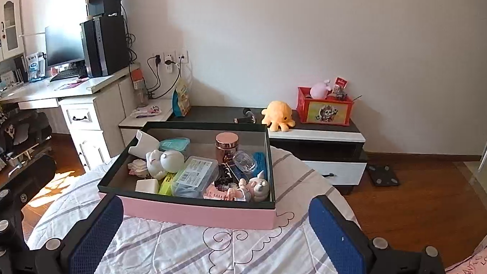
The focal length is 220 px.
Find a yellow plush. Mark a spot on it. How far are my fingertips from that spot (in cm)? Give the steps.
Where the fingertips would meet: pixel (216, 195), depth: about 12.9 cm
Yellow plush: pixel (278, 114), depth: about 119.0 cm
Forward = object depth - fingertip depth = 119.0 - 12.9 = 106.1 cm
Right of the fingertips: about 35.1 cm
Down from the fingertips: about -14.7 cm
Distance = sqrt(forward^2 + right^2 + down^2) = sqrt(106.1^2 + 35.1^2 + (-14.7)^2) = 112.7 cm
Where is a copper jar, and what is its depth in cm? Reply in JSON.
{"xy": [227, 146], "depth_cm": 43.0}
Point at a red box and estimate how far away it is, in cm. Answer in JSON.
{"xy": [325, 110], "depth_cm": 120.6}
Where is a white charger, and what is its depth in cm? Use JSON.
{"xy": [147, 185], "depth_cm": 37.1}
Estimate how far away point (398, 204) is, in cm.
107.0
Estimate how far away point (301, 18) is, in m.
1.170
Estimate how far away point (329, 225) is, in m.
0.091
